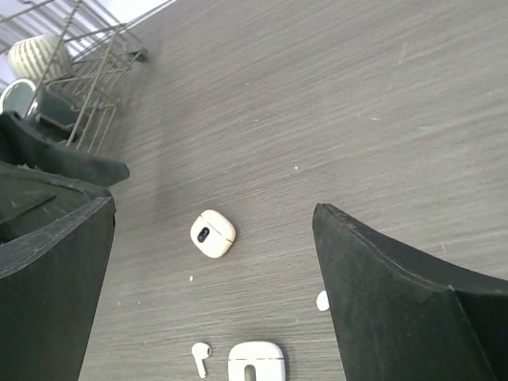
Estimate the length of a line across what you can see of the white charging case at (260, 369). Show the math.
Actual size ≈ 5.3 cm
Opposite edges: (228, 369), (285, 369)
Size in the image = 285 - 228 = 57 px
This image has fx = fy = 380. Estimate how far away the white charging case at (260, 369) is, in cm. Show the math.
Depth = focal length · actual size / size in the image = 380 · 5.3 / 57 = 35.3 cm
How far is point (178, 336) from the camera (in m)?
0.409
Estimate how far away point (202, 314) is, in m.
0.404
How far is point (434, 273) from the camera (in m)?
0.079
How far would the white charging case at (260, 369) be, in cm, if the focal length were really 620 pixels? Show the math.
Depth = focal length · actual size / size in the image = 620 · 5.3 / 57 = 57.6 cm
